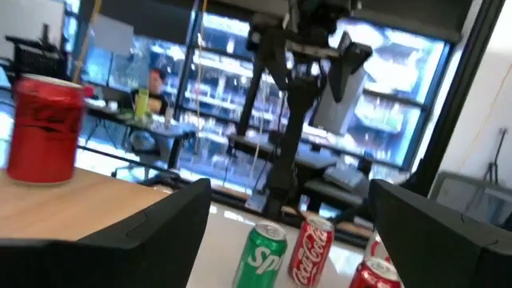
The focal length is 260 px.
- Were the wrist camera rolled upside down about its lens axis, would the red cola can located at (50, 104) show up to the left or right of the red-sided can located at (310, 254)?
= right
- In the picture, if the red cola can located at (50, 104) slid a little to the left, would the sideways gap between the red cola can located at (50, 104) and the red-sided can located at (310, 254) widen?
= yes
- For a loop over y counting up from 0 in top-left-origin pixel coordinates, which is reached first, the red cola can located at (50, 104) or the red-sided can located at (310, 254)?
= the red cola can
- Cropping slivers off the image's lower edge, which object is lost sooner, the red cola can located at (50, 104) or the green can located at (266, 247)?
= the green can
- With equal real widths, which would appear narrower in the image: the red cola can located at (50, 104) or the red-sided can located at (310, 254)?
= the red-sided can
